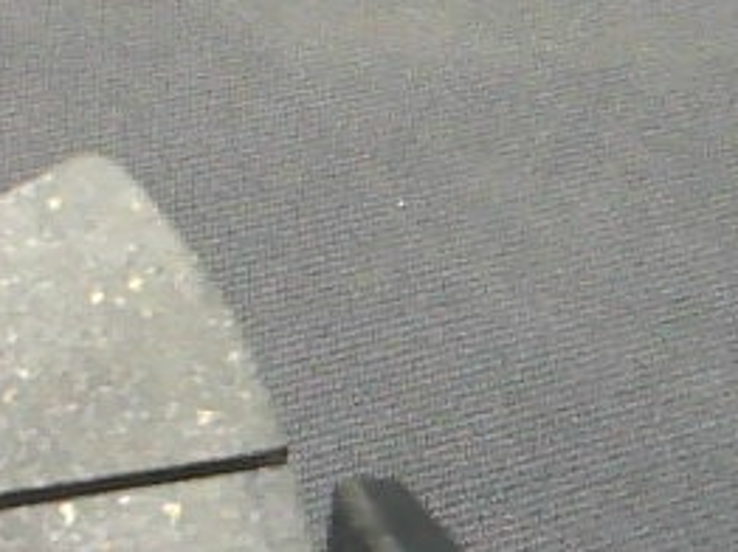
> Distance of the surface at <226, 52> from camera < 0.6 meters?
Yes.
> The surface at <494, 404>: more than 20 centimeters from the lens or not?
Yes.
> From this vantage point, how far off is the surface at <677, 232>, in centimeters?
Approximately 39.3 centimeters.
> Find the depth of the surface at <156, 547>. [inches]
Close to 4.9 inches.
